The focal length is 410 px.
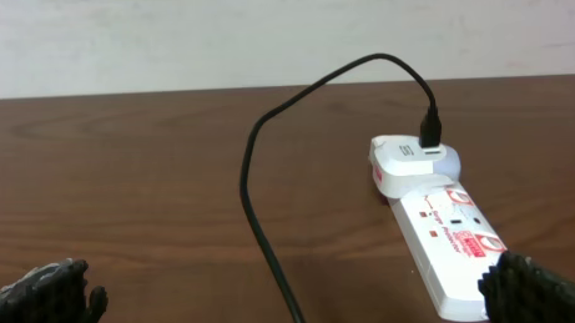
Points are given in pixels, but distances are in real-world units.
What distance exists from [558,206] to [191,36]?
48.7 centimetres

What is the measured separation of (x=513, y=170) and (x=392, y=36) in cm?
26.4

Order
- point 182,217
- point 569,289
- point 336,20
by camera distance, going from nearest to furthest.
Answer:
point 569,289 < point 182,217 < point 336,20

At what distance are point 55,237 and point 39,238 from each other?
1.5 cm

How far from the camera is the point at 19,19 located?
54.5 cm

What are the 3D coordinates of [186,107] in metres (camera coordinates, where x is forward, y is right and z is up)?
(0.577, -0.146, 0.077)

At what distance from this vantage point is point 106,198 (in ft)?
1.326

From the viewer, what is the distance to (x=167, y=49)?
0.582 metres

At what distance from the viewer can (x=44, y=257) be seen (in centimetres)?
33.9

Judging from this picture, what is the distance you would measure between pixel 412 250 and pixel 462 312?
2.57 inches

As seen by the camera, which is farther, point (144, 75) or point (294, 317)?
point (144, 75)

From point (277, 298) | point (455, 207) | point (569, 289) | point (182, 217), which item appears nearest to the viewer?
point (569, 289)

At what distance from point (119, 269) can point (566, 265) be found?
35.0cm

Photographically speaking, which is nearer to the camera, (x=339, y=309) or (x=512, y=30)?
(x=339, y=309)

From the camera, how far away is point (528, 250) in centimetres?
33.1

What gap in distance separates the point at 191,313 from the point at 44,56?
0.485m

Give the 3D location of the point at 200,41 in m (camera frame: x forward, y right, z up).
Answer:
(0.579, -0.127, 0.174)

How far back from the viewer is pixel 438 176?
13.99 inches

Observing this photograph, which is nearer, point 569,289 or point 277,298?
point 569,289

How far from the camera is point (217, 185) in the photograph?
41.3 centimetres

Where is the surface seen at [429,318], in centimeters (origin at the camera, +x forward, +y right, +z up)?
(27.6, 9.5, -10.5)

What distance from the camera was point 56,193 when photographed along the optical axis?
0.414 m

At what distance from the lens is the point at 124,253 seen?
338mm
